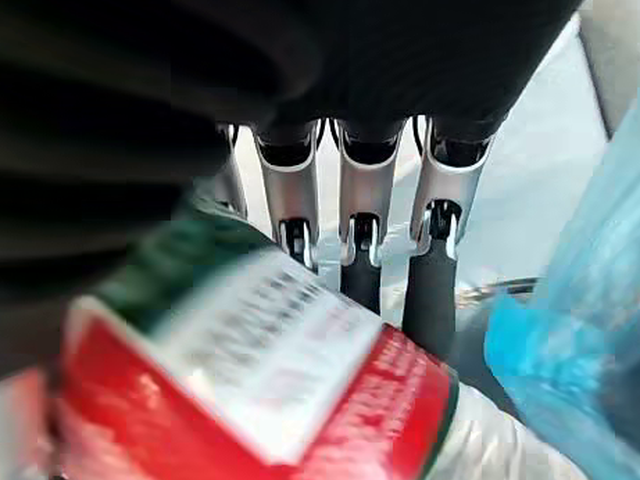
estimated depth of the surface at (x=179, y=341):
0.07 metres
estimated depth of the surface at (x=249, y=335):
0.08 metres
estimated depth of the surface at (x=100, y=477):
0.07 metres
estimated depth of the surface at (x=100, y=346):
0.07 metres
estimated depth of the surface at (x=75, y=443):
0.07 metres
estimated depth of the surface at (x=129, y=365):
0.07 metres
